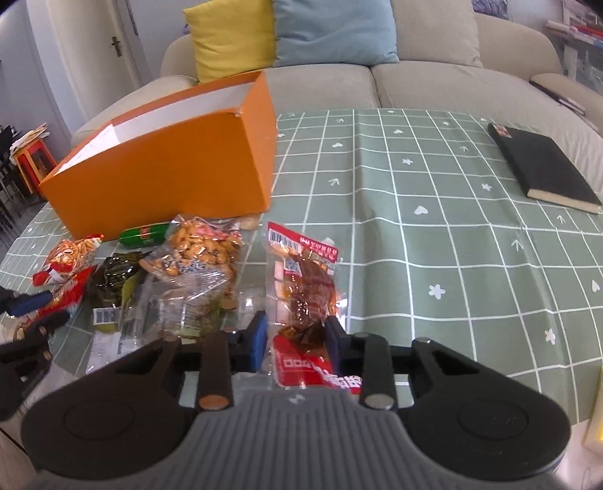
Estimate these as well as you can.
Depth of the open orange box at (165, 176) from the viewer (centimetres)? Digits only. 26.0
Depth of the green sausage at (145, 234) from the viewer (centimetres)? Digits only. 28.3
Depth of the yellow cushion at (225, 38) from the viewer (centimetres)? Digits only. 87.3
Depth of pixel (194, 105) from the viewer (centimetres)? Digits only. 39.7
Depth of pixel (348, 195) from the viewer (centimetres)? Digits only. 30.2
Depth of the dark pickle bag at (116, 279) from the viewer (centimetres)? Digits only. 22.5
